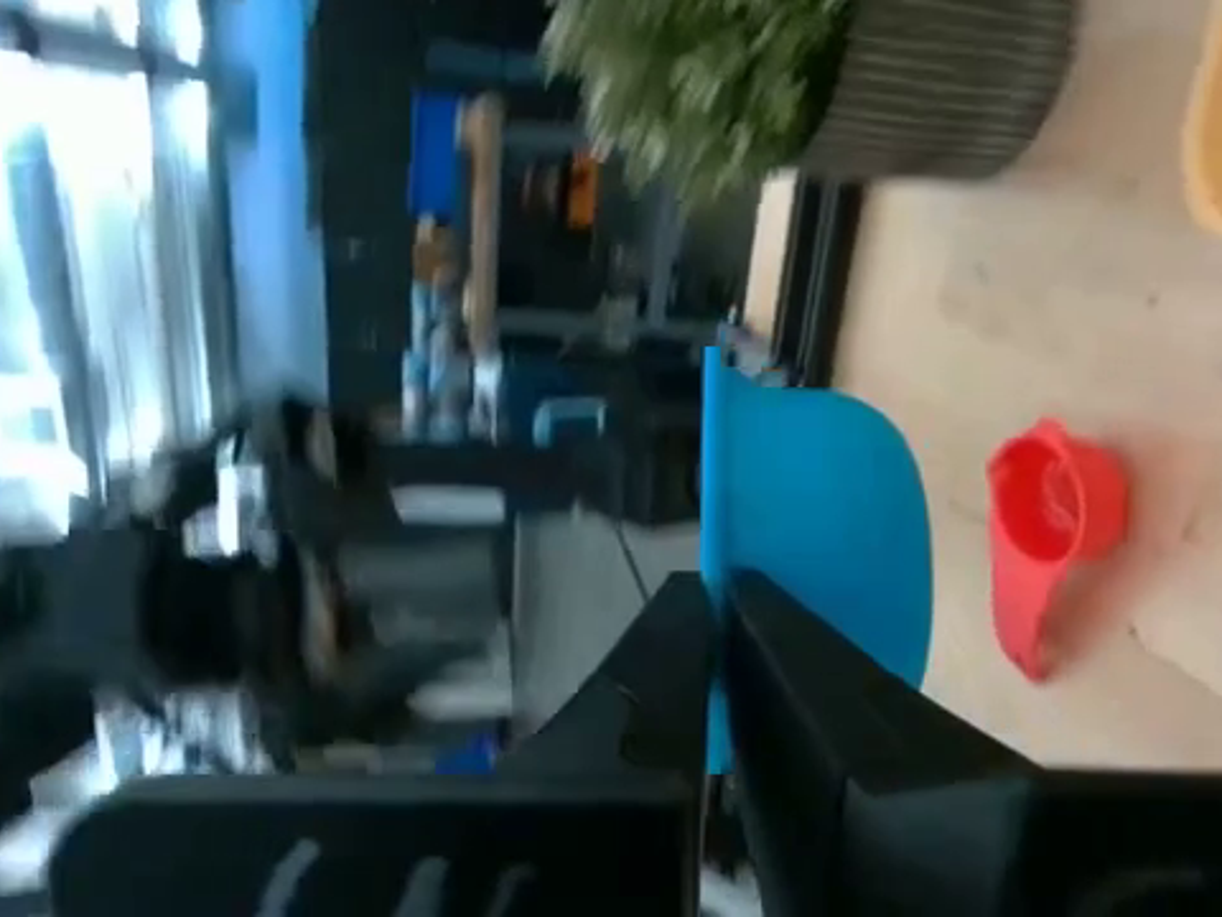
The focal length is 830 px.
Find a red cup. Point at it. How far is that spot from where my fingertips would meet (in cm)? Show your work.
Where the fingertips would meet: pixel (701, 603), depth ≈ 10.9 cm
Red cup: pixel (1057, 480), depth ≈ 36.5 cm
Ahead = object depth - fingertip depth = 36.5 - 10.9 = 25.6 cm
Right of the fingertips ≈ 18.4 cm
Down from the fingertips ≈ -1.1 cm
Straight-line distance = √(ahead² + right² + down²) = √(25.6² + 18.4² + (-1.1)²) = 31.5 cm
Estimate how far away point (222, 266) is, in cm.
447.9
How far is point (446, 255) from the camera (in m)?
3.14
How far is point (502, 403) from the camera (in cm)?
275.7
